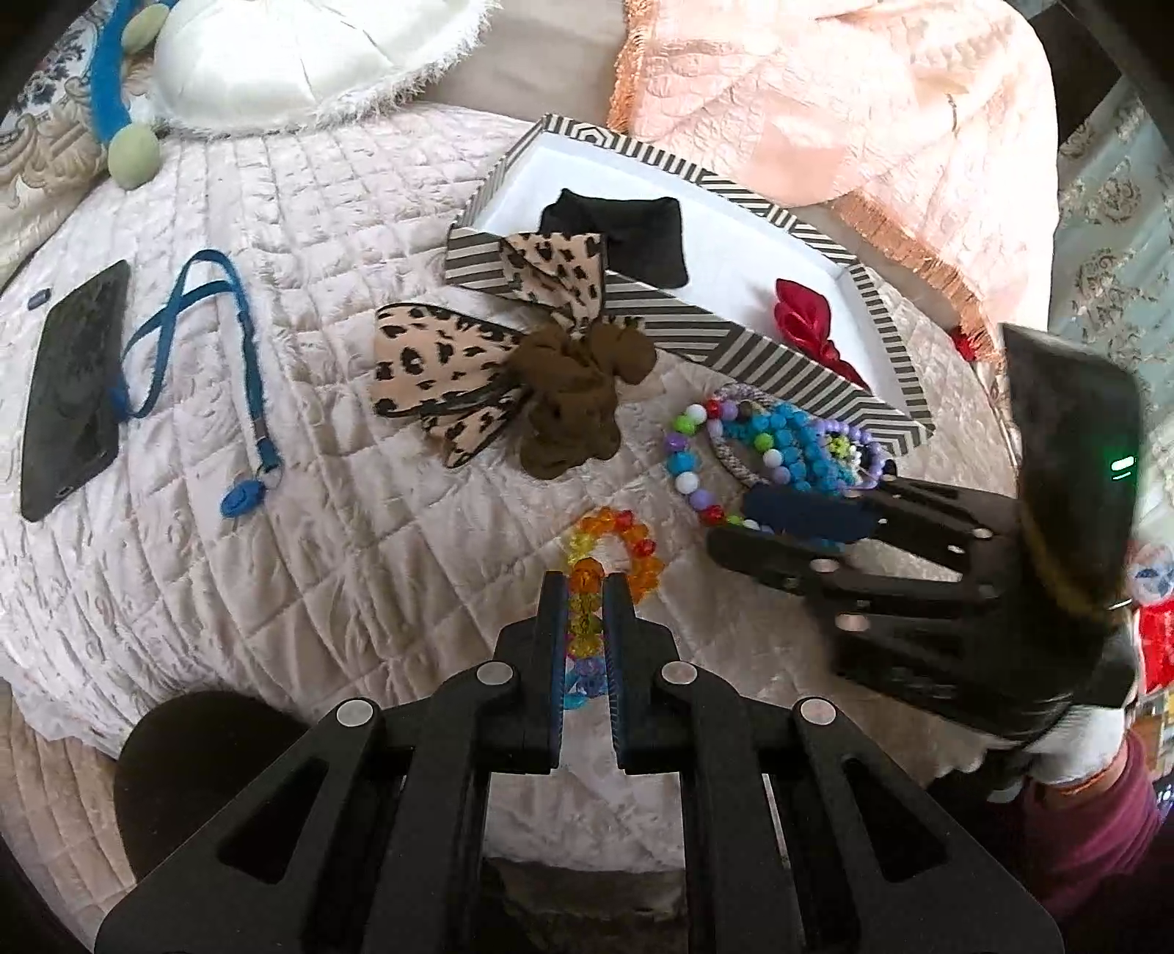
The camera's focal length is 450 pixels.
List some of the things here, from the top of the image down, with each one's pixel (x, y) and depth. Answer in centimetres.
1. red satin scrunchie: [803, 317], 26.9 cm
2. striped box: [694, 334], 22.0 cm
3. leopard print bow: [447, 368], 14.8 cm
4. brown scrunchie: [571, 417], 15.1 cm
5. colorful beaded bracelet: [682, 464], 19.0 cm
6. colorful beaded bracelet: [585, 679], 13.5 cm

